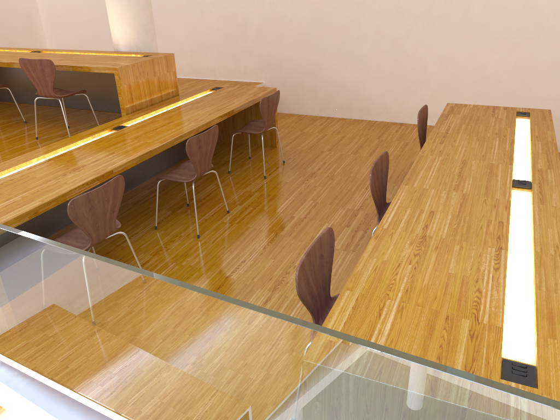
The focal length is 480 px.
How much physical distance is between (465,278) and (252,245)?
1689 millimetres

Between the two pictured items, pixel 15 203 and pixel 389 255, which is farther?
pixel 15 203

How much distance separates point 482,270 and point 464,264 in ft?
0.21

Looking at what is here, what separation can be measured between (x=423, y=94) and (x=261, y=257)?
10.9 feet

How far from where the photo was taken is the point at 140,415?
6.28 ft

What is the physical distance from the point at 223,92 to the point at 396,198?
2.75m

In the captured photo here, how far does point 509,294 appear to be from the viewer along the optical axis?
66.1 inches

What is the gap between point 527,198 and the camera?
236 cm

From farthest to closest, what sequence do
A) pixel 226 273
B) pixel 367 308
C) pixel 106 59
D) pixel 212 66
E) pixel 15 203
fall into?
pixel 212 66 > pixel 106 59 > pixel 226 273 > pixel 15 203 > pixel 367 308

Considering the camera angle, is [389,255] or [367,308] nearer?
[367,308]

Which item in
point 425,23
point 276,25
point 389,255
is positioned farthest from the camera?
point 276,25

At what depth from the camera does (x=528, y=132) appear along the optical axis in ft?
10.8

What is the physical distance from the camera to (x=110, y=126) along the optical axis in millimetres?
3710

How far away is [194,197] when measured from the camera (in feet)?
10.6

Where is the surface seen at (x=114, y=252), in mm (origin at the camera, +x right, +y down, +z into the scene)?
(-1087, 278, 3185)

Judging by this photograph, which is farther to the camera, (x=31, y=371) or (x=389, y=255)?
(x=31, y=371)

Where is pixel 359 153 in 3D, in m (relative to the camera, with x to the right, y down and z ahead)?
(0.77, -0.55, 4.73)

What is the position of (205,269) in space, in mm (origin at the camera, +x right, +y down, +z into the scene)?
(-453, 363, 2964)

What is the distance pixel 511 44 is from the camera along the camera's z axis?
4.87 m

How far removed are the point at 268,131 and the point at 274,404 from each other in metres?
3.74

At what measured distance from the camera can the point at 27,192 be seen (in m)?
2.59

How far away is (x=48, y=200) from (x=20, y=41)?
18.7 ft

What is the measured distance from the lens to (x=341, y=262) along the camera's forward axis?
298cm
